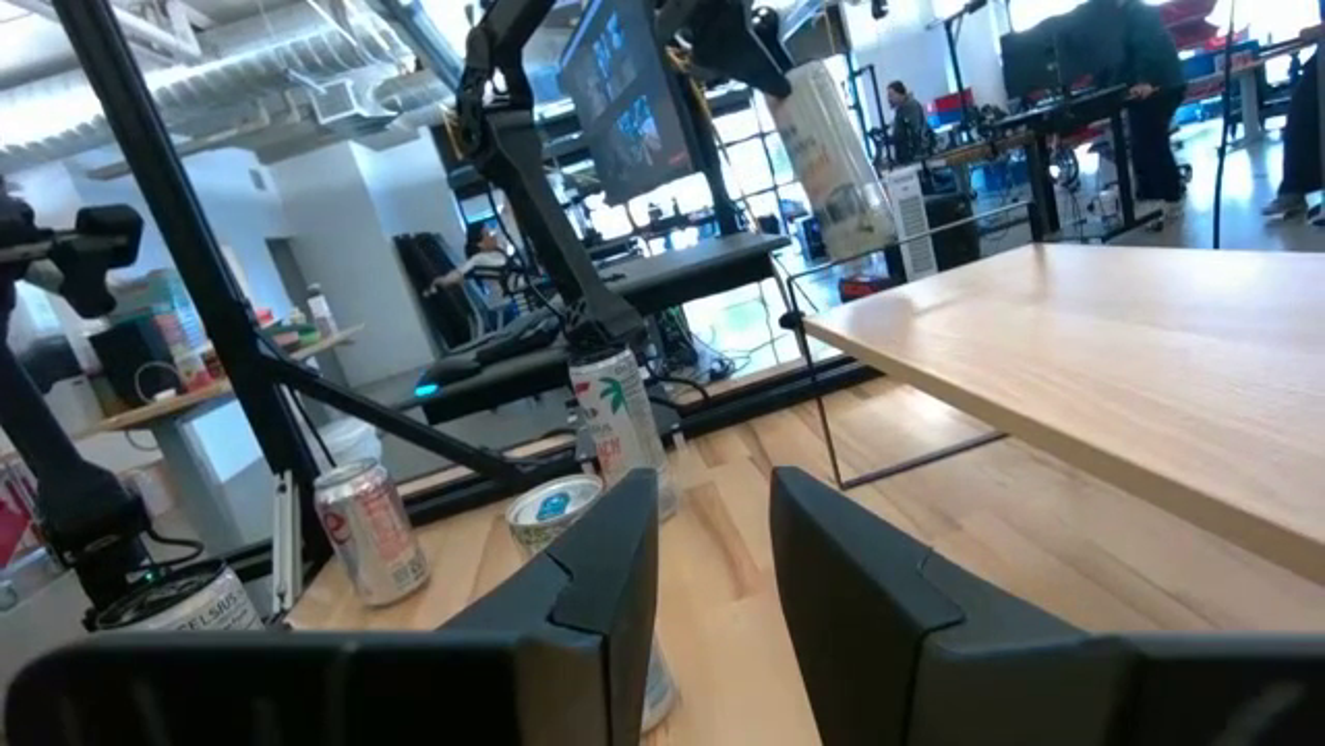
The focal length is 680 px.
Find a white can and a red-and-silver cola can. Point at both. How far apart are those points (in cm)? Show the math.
White can: at (825, 148), depth ~ 52.8 cm
Red-and-silver cola can: at (357, 498), depth ~ 55.8 cm
Offset across the image ~ 47.4 cm
Depth offset = 55.8 - 52.8 = 3.0 cm
Distance = sqrt(offset across the image**2 + depth offset**2) = sqrt(47.4**2 + 3.0**2) = 47.5 cm
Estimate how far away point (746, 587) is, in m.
0.461
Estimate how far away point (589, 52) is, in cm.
136.6
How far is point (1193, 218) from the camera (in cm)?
375.1
